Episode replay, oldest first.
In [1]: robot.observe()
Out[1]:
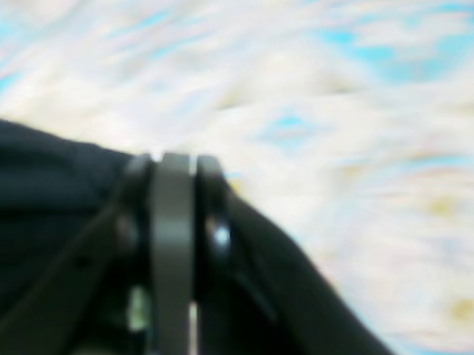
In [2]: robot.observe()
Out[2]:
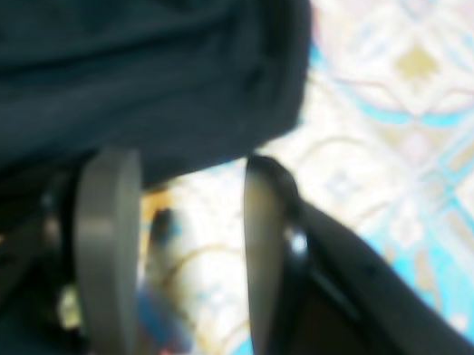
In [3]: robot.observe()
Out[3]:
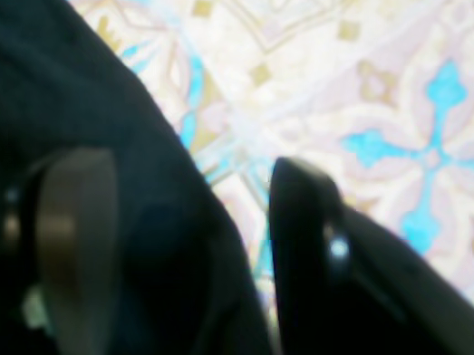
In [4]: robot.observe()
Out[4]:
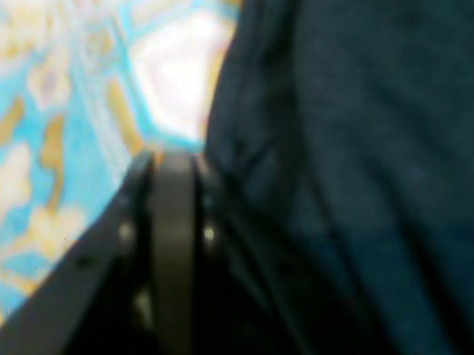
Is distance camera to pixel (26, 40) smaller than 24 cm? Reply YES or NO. YES
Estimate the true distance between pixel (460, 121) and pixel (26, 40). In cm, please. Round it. approximately 10 cm
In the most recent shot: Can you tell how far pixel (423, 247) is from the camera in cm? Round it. approximately 11 cm
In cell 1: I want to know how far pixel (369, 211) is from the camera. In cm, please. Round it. approximately 22 cm
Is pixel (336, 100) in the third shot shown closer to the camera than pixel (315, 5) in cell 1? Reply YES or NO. YES
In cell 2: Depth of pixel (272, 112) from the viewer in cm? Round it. approximately 17 cm
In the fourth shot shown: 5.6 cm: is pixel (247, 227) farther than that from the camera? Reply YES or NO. YES
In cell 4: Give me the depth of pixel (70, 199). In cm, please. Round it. approximately 12 cm
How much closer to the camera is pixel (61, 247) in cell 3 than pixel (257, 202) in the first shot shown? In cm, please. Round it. 15 cm
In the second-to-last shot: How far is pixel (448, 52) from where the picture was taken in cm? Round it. approximately 18 cm
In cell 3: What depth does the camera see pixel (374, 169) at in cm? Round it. approximately 17 cm
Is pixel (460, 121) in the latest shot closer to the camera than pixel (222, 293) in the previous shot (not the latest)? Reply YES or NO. YES
